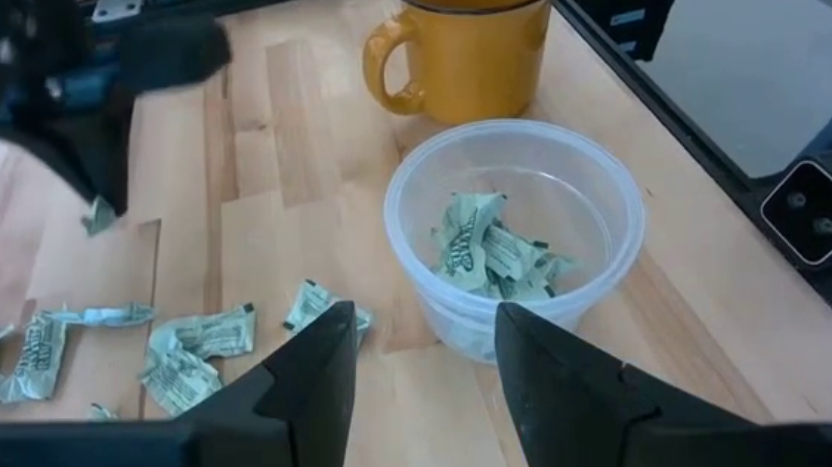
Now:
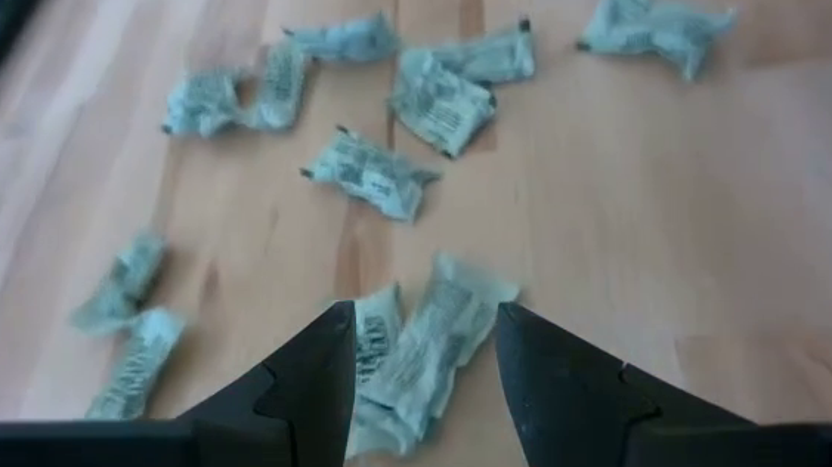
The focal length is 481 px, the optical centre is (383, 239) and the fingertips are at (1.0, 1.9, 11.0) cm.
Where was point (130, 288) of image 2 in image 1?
out of view
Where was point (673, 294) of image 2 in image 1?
out of view
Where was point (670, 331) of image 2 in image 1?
out of view
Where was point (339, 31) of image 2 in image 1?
[95, 315]
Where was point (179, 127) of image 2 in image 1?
out of view
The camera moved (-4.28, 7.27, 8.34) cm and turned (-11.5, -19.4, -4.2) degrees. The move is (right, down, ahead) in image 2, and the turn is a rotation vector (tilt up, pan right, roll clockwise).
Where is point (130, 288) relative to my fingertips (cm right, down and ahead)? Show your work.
In image 1: out of view, so can't triangulate
Estimated depth ≈ 21.1 cm
Right of the camera = (x - centre x) * depth / focal length = (130 - 383) * 21.1 / 481 = -11.1 cm
Down from the camera = (y - centre y) * depth / focal length = (288 - 239) * 21.1 / 481 = 2.1 cm
Offset = (right, down, depth) - fingertips = (-11.1, 2.1, 21.1) - (1.0, 1.9, 11.0) = (-12.1, 0.2, 10.1) cm
Would the fingertips close on that exact spot? no
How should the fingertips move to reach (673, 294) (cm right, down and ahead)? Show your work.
In image 1: out of view, so can't triangulate
Estimated depth ≈ 14.2 cm
Right of the camera = (x - centre x) * depth / focal length = (673 - 383) * 14.2 / 481 = 8.6 cm
Down from the camera = (y - centre y) * depth / focal length = (294 - 239) * 14.2 / 481 = 1.6 cm
Offset = (right, down, depth) - fingertips = (8.6, 1.6, 14.2) - (1.0, 1.9, 11.0) = (7.6, -0.3, 3.2) cm
Would the fingertips close on that exact spot? no
